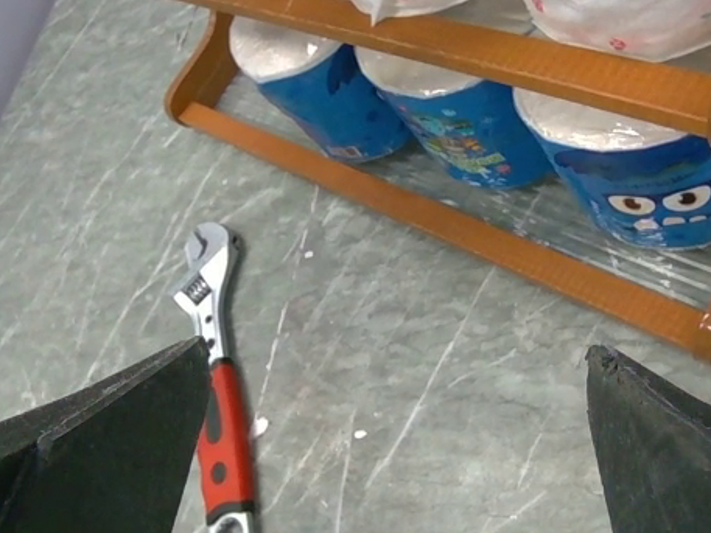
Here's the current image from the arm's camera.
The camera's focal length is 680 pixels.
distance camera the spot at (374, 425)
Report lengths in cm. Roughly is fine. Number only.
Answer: 42
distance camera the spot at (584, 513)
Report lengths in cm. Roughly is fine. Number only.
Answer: 33
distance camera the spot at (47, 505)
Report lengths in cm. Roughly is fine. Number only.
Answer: 9
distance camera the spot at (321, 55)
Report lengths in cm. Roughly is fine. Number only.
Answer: 39
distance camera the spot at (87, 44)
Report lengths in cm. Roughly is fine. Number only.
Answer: 81
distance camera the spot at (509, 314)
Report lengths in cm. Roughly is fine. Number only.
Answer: 40
